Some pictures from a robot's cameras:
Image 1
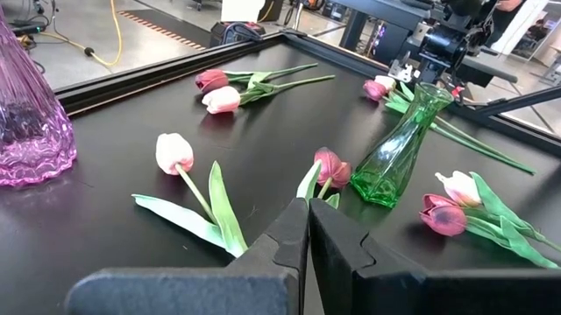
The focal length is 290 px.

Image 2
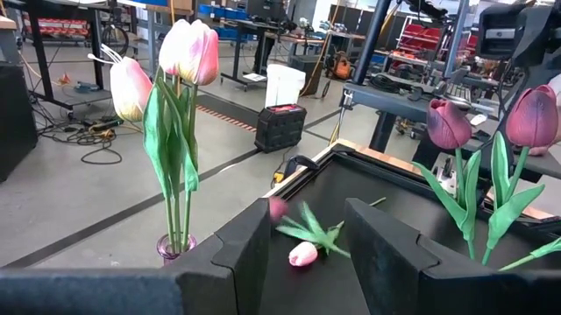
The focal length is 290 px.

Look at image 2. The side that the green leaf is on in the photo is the right.
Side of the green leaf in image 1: left.
